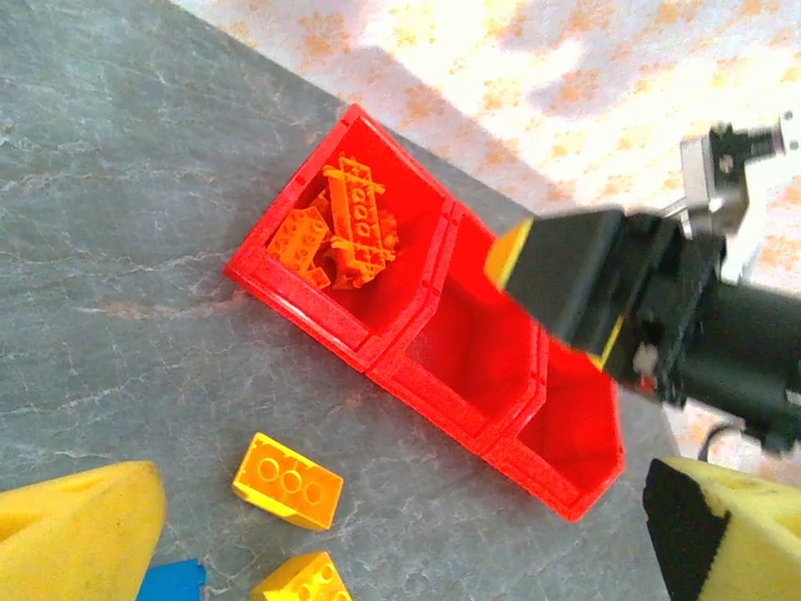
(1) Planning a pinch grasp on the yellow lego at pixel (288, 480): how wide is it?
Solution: 1.4 inches
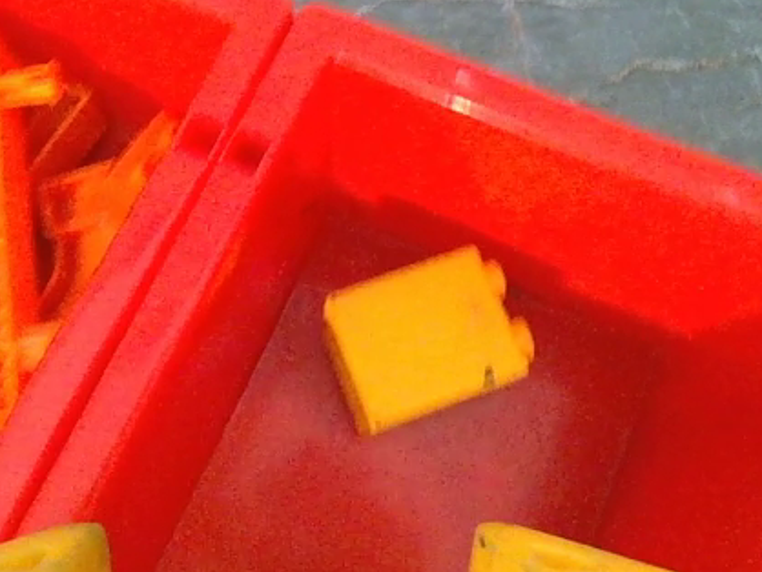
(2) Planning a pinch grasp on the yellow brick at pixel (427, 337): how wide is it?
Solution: 1.6 inches
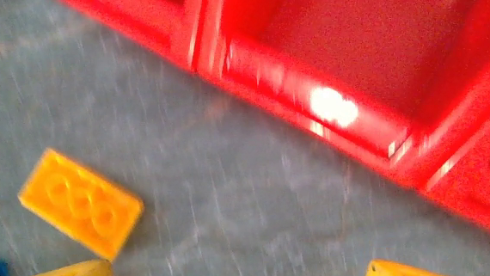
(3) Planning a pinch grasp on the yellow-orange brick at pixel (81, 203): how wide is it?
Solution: 1.4 inches
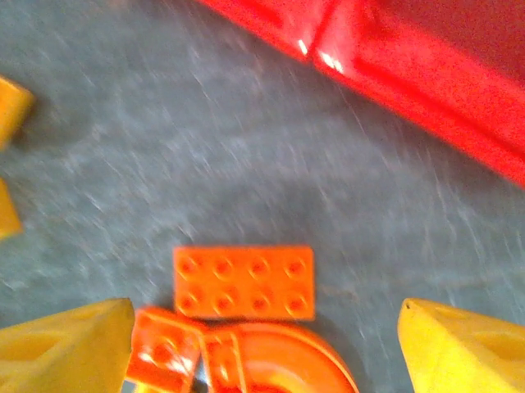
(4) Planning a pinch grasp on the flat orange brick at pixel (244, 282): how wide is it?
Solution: 1.2 inches
